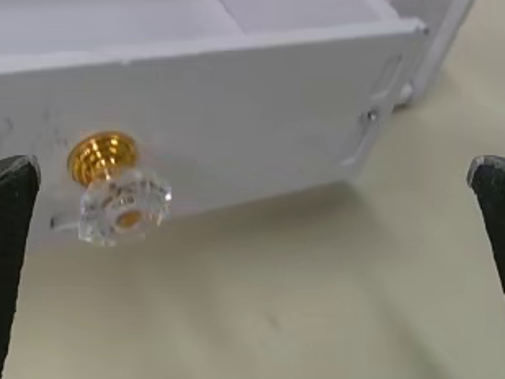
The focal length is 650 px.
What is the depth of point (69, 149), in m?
0.124
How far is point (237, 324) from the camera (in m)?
0.218
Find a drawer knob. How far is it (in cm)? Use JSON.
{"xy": [126, 201], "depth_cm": 12.3}
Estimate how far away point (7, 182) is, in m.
0.086
